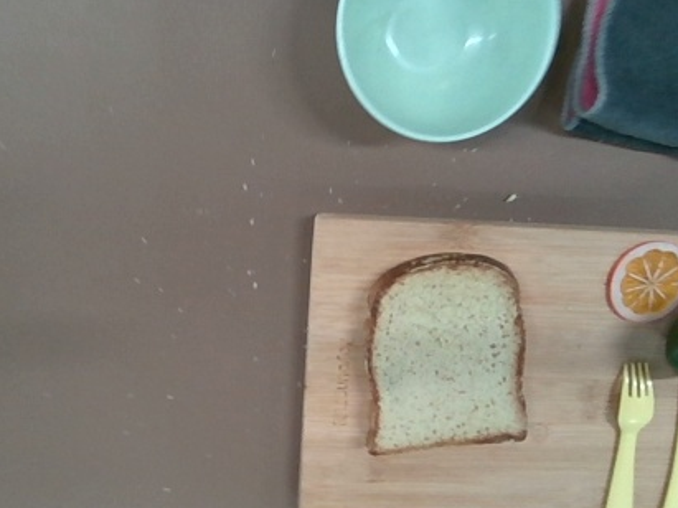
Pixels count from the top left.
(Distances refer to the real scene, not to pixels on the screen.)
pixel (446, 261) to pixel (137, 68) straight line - 23.0 centimetres.
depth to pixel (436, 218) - 44.3 centimetres.
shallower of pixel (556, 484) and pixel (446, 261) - Pixel (446, 261).
